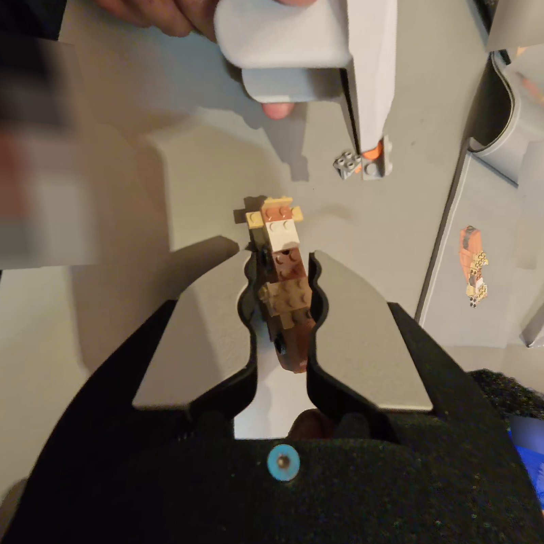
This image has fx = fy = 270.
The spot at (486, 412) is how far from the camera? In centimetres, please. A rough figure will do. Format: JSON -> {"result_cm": 6}
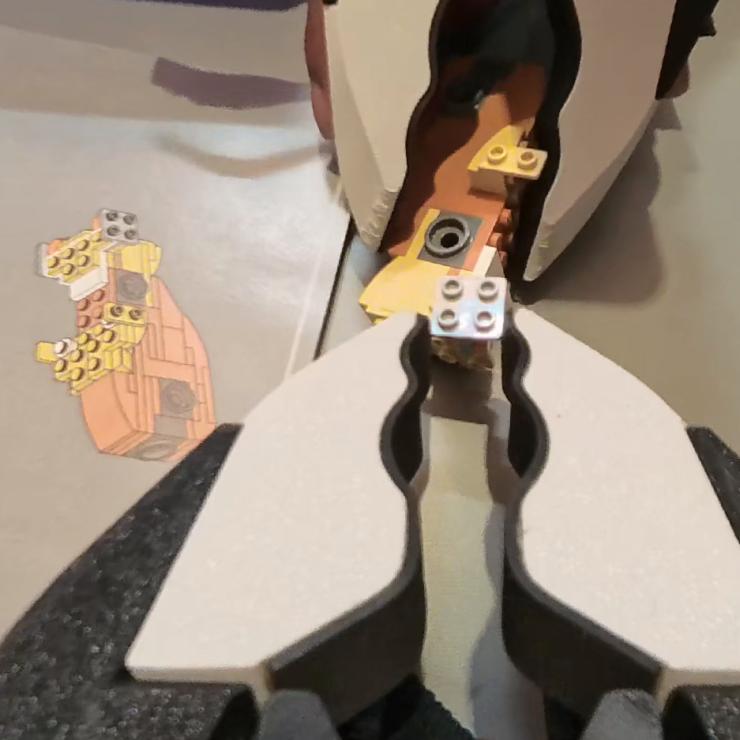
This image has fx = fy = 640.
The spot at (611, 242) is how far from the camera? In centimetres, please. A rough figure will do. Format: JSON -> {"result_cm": 19}
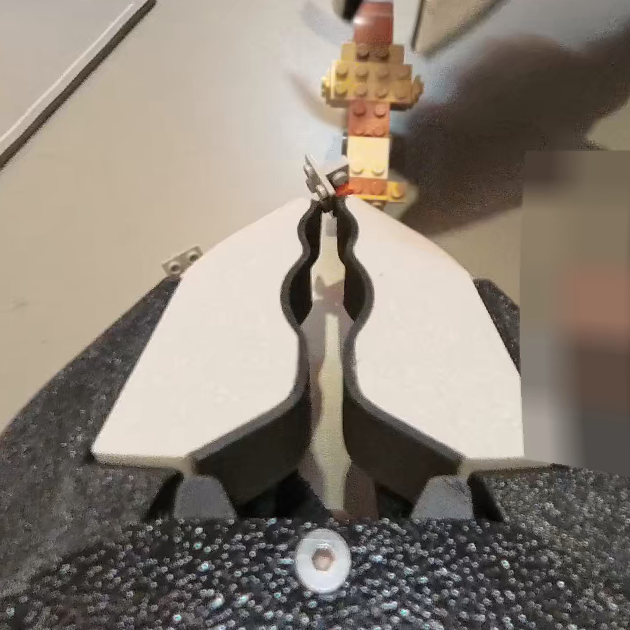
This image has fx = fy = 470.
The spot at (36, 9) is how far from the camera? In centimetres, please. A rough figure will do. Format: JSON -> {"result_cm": 23}
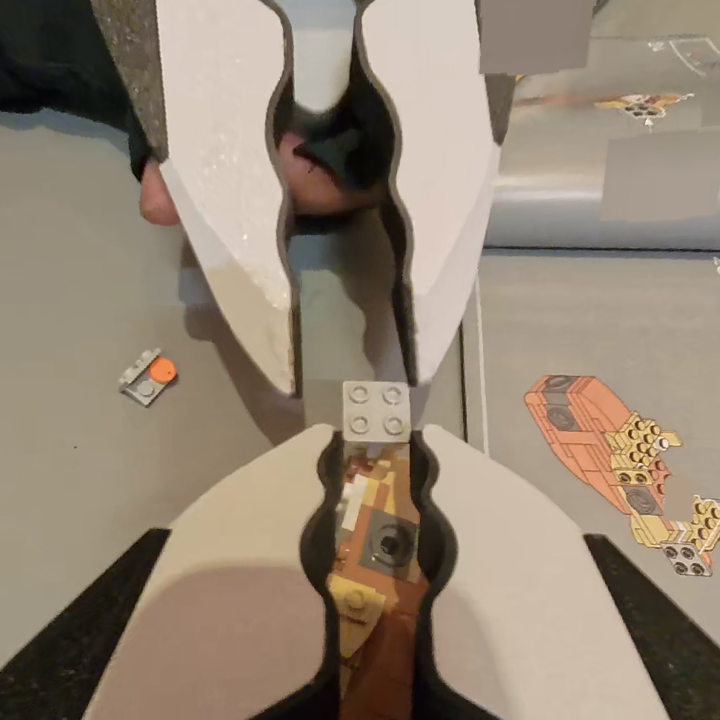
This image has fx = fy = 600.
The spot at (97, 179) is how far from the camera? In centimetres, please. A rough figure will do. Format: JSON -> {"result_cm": 27}
